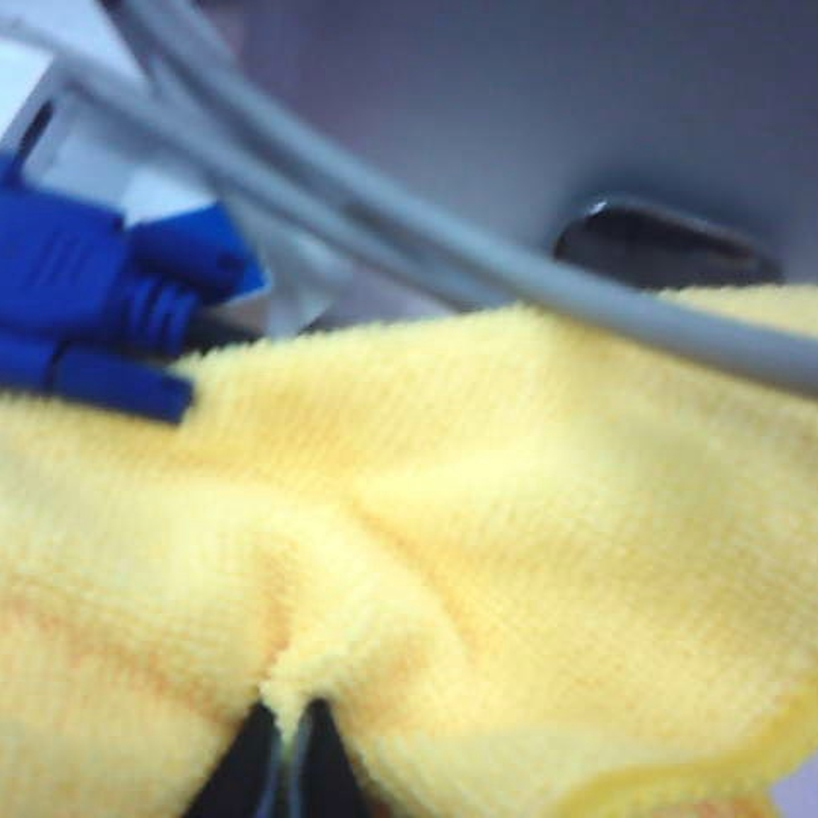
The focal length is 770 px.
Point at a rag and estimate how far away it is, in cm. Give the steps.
Location: (489, 510)
Edges: (355, 328), (355, 760)
Size in the image = 760 - 328 = 432 px
Actual size ≈ 5.3 cm
Distance from the camera = focal length × actual size / size in the image = 770 × 5.3 / 432 = 9.4 cm
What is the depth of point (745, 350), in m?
0.089
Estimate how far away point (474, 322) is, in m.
0.102
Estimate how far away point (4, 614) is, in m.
0.094
